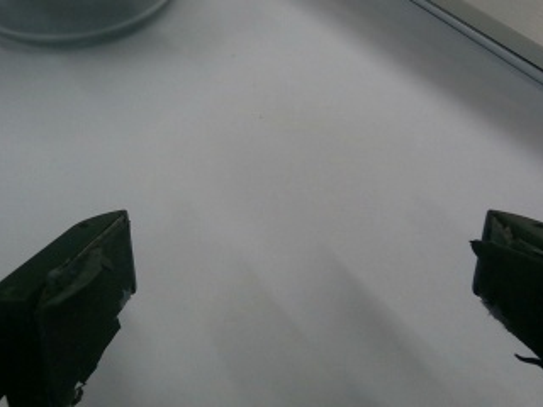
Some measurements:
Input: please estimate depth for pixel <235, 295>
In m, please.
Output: 0.130m.
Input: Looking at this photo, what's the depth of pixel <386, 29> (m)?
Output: 0.212m.
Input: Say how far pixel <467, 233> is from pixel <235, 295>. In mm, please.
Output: 95mm.
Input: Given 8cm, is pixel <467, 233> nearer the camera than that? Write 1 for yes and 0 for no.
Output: 0
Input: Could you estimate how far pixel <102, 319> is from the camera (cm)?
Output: 7.3cm.
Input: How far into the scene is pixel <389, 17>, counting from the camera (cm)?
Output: 21.9cm.
